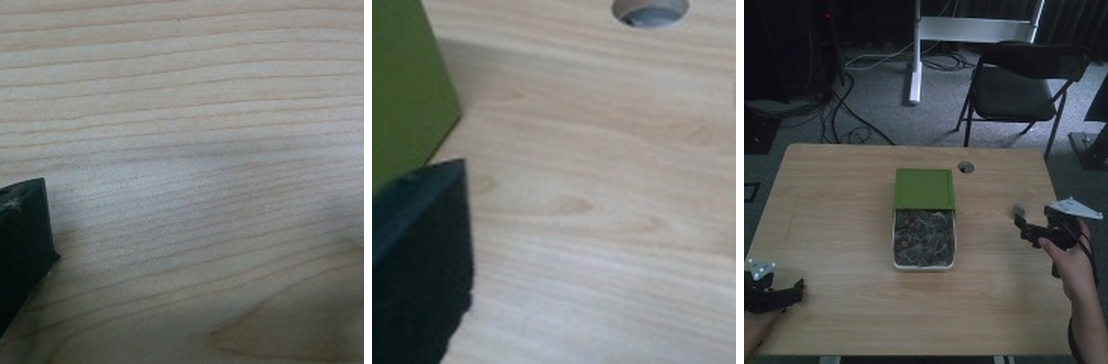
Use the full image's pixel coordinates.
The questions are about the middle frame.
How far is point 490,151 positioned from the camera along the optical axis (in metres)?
0.314

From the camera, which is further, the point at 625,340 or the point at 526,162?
the point at 526,162

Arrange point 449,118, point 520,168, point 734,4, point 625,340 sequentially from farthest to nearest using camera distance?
point 734,4
point 449,118
point 520,168
point 625,340

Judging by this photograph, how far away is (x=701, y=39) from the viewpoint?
0.348 meters

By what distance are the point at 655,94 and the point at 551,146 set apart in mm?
65

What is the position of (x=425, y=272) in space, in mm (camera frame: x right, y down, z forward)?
(-17, 12, 83)

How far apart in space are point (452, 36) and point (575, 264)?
0.197 m

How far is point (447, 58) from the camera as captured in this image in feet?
1.225

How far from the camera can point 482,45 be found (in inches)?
14.88

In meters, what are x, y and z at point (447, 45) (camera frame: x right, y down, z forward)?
(-0.065, -0.086, 0.384)

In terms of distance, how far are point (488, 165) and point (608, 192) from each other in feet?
0.214

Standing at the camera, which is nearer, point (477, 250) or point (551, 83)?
point (477, 250)

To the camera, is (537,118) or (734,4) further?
(734,4)

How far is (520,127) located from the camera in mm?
321

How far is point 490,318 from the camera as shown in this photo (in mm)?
248

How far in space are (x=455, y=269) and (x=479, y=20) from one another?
1.080 ft

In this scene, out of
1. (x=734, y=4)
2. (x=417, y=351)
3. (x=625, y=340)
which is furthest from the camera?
(x=734, y=4)

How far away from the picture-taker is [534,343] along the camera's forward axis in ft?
0.780

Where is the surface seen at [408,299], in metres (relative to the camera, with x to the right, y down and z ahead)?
(-0.018, 0.015, 0.079)

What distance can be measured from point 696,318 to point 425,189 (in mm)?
170

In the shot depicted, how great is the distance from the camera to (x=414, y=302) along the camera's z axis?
8.0 centimetres

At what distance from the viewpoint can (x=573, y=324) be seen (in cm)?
24.0
